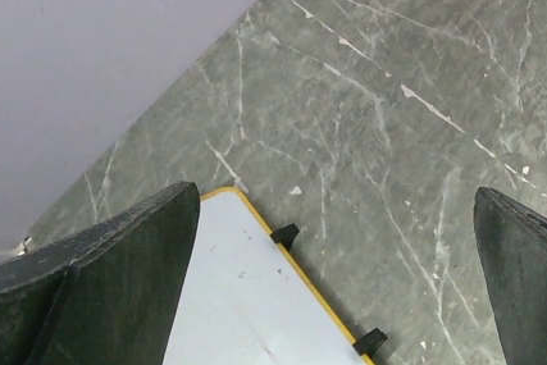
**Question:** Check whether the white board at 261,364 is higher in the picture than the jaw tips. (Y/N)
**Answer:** N

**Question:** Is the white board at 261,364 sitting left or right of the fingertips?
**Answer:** left

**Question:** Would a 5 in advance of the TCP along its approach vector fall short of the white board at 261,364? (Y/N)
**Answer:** N

